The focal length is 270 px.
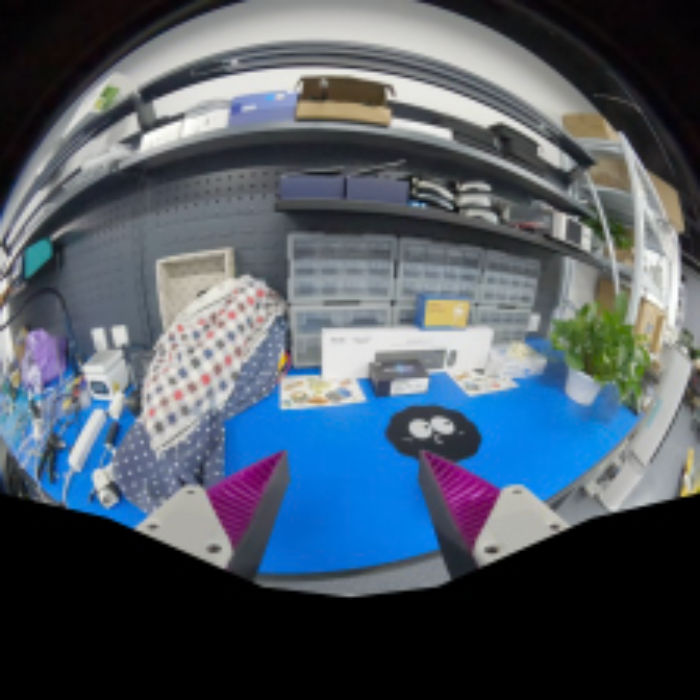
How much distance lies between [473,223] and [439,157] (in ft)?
1.045

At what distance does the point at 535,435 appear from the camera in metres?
0.534

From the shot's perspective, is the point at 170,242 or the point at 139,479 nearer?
the point at 139,479

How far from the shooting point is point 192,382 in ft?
1.635

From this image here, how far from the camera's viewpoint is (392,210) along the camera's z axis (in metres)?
0.524

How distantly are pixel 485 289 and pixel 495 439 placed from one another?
48.8 cm

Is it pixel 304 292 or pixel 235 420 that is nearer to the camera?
pixel 235 420

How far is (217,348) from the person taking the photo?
21.70 inches

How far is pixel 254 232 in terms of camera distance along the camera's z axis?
30.22 inches

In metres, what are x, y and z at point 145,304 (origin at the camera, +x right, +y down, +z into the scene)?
(-0.758, -0.164, 0.786)

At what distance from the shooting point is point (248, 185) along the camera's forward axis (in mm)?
692

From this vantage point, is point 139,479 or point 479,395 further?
point 479,395

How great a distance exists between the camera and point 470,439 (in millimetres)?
544

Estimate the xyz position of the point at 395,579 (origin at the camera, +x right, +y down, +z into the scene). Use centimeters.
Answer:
(18.7, 96.9, 81.8)

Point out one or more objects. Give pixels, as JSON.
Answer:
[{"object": "potted green plant", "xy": [595, 345]}]

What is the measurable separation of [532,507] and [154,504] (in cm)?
52.1

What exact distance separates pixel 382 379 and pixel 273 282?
476mm

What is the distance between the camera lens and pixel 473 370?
2.737ft
